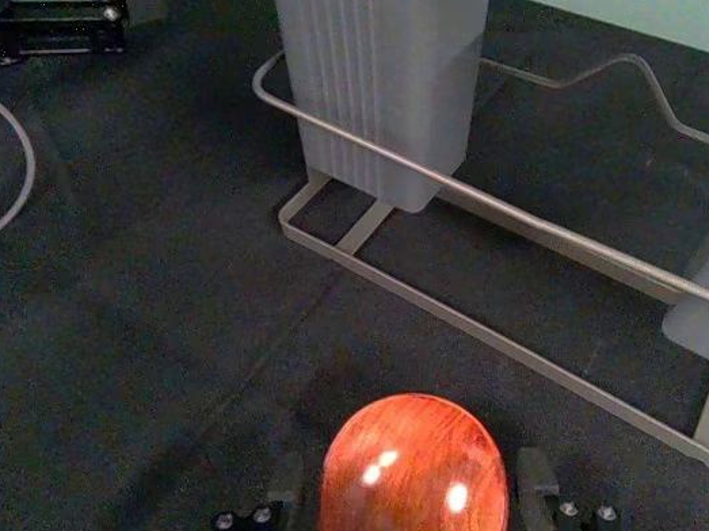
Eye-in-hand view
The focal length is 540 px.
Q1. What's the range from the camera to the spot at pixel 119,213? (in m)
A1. 0.280 m.

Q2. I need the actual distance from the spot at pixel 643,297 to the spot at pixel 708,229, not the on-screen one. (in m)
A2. 0.059 m.

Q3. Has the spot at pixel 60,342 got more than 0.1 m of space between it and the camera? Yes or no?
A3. Yes.

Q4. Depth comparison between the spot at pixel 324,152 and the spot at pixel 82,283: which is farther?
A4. The spot at pixel 82,283.

